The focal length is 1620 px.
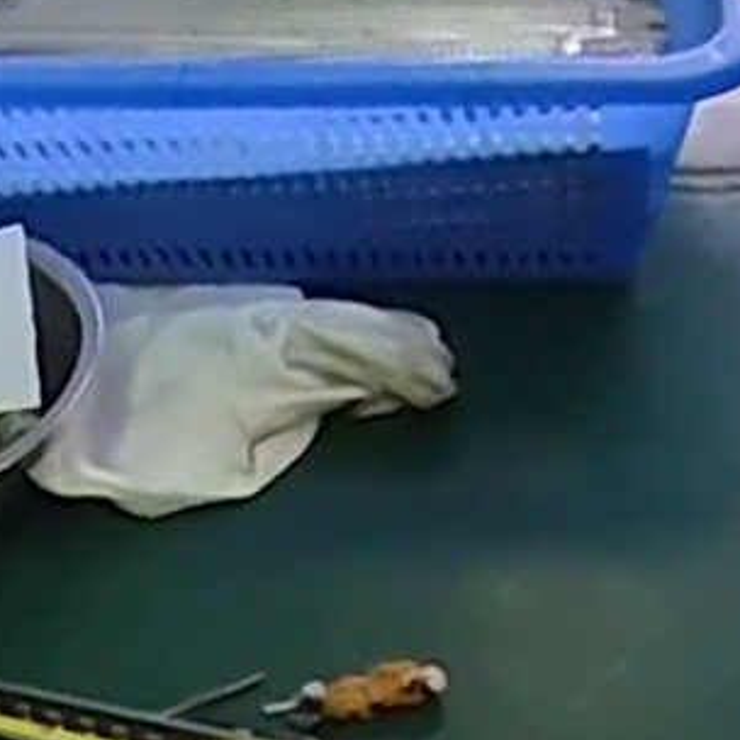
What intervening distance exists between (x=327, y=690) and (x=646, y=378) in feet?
0.515

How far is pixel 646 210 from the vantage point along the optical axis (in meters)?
0.528

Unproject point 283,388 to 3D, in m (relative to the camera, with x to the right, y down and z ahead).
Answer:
(-0.027, 0.006, 0.516)

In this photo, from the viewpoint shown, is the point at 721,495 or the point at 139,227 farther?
the point at 139,227

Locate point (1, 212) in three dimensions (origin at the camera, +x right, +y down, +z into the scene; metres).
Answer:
(-0.125, -0.052, 0.557)

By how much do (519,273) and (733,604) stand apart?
0.509 ft

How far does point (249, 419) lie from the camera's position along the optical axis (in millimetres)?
513

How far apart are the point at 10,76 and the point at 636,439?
0.223m

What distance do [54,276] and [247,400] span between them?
76 mm

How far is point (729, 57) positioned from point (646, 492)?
0.430 ft

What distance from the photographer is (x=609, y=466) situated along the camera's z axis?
1.670ft

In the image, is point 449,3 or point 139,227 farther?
point 449,3

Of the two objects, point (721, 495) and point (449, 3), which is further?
point (449, 3)

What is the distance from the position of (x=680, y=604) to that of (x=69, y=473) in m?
0.188

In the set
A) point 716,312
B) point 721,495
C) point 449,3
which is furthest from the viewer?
point 449,3

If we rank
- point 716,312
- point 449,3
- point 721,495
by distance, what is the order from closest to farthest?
point 721,495
point 716,312
point 449,3

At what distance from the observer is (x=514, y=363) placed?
53.4 cm

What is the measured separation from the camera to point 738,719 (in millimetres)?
414

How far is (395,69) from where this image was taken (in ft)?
1.567

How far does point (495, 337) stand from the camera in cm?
54.2

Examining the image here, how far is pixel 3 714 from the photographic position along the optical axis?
438mm

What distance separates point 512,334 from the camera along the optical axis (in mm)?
543

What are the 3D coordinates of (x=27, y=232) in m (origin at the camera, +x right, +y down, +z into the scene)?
(-0.113, -0.045, 0.546)
